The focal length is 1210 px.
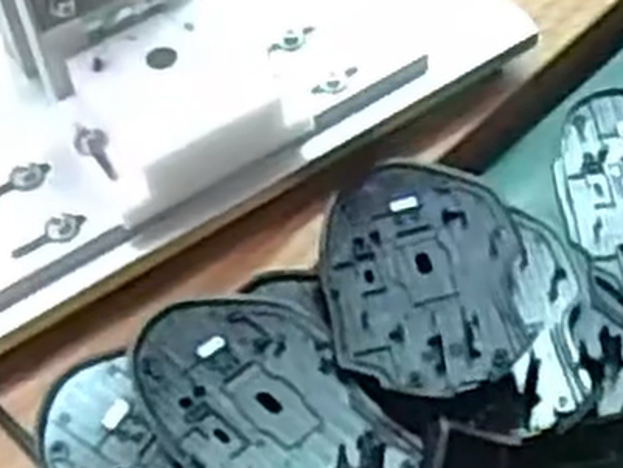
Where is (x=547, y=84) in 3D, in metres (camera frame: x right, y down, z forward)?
(0.105, -0.066, 0.535)

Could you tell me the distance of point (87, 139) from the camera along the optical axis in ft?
1.500

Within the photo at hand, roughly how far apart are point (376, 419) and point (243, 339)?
57 mm

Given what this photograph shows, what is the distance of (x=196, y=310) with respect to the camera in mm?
453

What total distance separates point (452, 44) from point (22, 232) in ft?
0.622

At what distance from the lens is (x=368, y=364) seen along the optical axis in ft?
1.412

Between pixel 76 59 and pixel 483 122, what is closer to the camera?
pixel 76 59

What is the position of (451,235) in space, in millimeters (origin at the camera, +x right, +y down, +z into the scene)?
(54, 0, 466)

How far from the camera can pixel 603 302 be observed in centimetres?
47.4

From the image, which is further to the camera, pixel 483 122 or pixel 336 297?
pixel 483 122

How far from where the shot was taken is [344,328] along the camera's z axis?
1.457 feet

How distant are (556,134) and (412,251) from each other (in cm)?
11.0

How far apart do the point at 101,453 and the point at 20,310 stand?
60 mm

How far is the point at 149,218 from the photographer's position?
0.444m

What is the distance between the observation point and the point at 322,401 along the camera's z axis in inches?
16.76

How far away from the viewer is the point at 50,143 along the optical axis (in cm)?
47.4

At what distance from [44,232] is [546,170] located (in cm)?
21.3

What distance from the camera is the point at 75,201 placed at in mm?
454

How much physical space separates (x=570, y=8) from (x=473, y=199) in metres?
0.128

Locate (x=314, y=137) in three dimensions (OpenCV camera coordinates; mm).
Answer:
(1, -38, 482)
